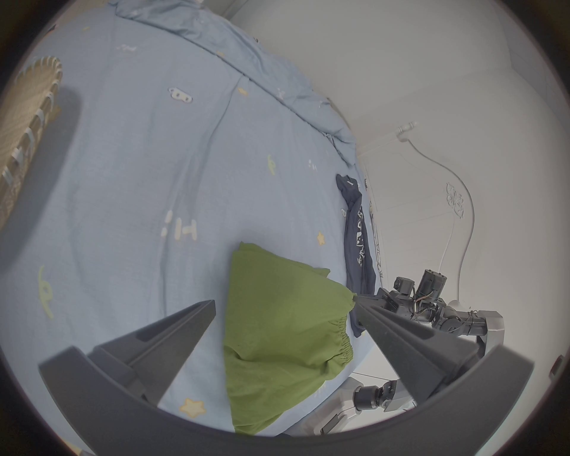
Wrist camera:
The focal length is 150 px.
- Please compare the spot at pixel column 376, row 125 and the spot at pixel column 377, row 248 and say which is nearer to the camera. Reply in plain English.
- The spot at pixel column 377, row 248, by the look of it.
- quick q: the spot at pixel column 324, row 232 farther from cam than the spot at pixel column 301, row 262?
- yes
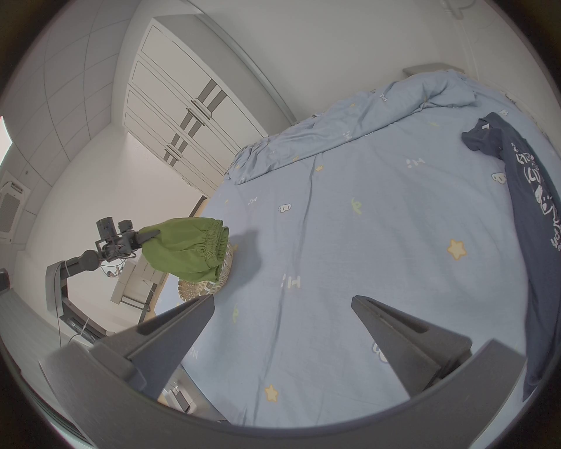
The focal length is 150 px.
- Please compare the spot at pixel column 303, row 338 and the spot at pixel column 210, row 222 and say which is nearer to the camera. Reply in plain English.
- The spot at pixel column 303, row 338, by the look of it.
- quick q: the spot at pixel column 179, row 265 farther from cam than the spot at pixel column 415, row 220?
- yes
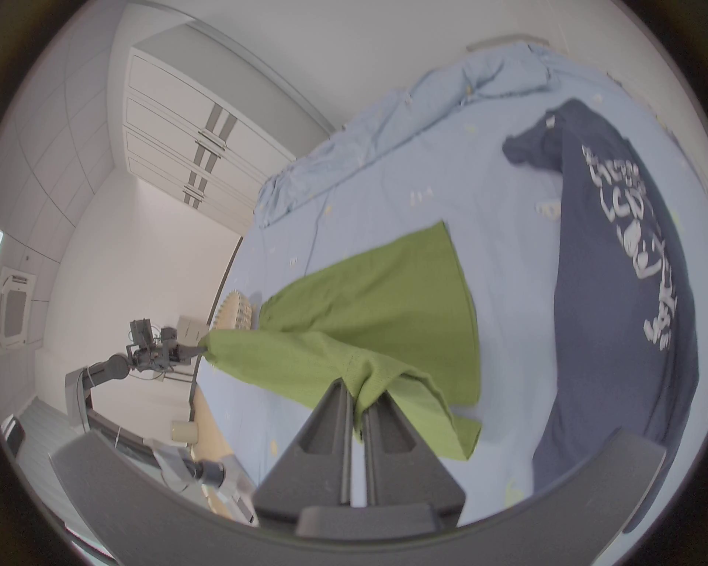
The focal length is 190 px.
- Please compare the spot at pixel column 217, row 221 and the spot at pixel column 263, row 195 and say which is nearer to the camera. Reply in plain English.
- The spot at pixel column 263, row 195, by the look of it.
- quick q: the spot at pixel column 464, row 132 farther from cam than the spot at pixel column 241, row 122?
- no
